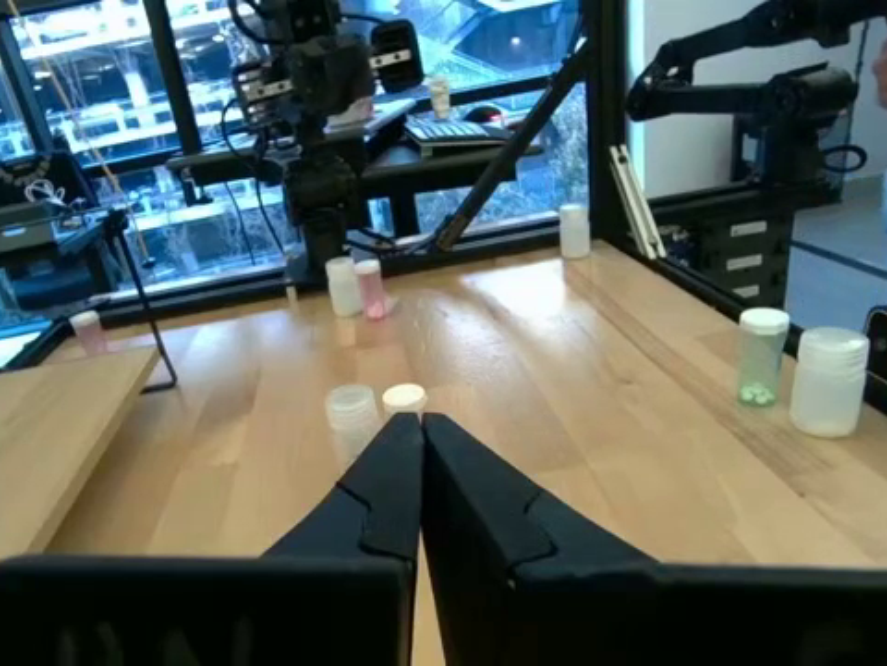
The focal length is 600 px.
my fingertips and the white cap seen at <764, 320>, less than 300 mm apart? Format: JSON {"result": false}
